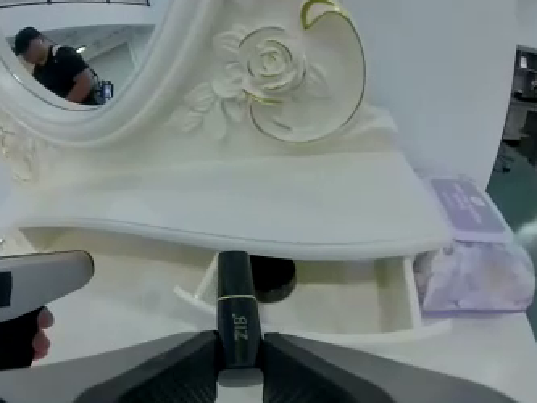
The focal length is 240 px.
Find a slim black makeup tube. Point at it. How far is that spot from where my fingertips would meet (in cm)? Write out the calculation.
Where the fingertips would meet: pixel (227, 328), depth ≈ 10.7 cm
Slim black makeup tube: pixel (237, 297), depth ≈ 11.6 cm
Forward = object depth - fingertip depth = 11.6 - 10.7 = 0.9 cm
Right of the fingertips ≈ 0.5 cm
Down from the fingertips ≈ -1.2 cm
Total distance = sqrt(forward^2 + right^2 + down^2) = sqrt(0.9^2 + 0.5^2 + (-1.2)^2) = 1.6 cm
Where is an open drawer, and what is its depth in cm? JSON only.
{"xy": [362, 303], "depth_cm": 18.5}
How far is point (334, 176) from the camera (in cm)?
21.1
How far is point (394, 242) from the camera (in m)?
0.14
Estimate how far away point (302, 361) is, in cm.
7.8
